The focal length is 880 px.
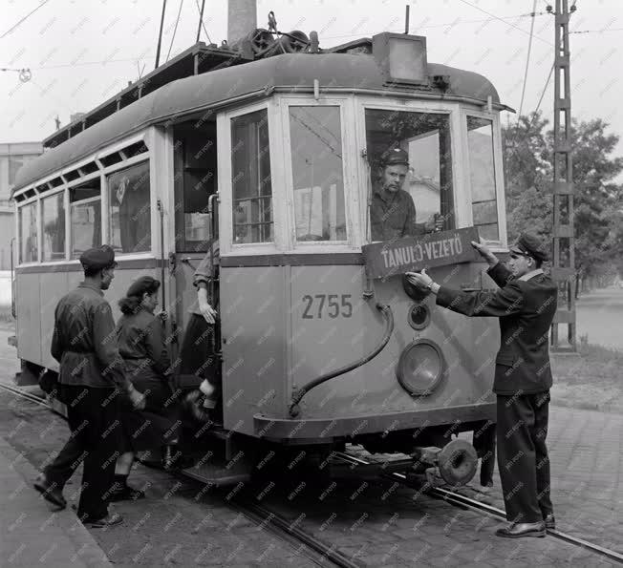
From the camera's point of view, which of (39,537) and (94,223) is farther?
(94,223)

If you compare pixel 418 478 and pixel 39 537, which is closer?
pixel 39 537

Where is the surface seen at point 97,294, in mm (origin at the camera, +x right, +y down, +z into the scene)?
(-1381, 68, 5691)

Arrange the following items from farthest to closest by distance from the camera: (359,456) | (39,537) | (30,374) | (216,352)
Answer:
1. (30,374)
2. (359,456)
3. (216,352)
4. (39,537)

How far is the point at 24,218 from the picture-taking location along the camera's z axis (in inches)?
448

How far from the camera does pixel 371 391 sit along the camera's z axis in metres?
5.68

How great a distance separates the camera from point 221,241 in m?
6.08

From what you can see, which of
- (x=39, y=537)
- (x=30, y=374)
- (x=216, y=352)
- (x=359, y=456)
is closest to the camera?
(x=39, y=537)

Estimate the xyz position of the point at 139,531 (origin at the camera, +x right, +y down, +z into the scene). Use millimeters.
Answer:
(-1126, 1625, 5781)

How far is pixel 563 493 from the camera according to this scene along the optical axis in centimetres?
673

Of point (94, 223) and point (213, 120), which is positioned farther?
point (94, 223)

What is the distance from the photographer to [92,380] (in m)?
5.57

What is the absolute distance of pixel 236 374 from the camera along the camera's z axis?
19.3 feet

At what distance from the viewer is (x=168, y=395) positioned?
6641 mm

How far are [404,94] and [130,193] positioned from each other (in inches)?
100

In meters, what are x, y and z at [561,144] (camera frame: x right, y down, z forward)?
(3.94, -2.20, 13.88)

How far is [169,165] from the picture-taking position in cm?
671

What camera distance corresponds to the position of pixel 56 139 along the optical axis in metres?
11.0

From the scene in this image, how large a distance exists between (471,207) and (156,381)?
2638 mm

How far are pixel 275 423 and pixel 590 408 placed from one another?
6.55m

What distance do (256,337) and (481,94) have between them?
2375 millimetres

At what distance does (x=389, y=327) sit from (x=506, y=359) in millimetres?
760

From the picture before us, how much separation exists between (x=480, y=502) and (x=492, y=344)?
1152 millimetres
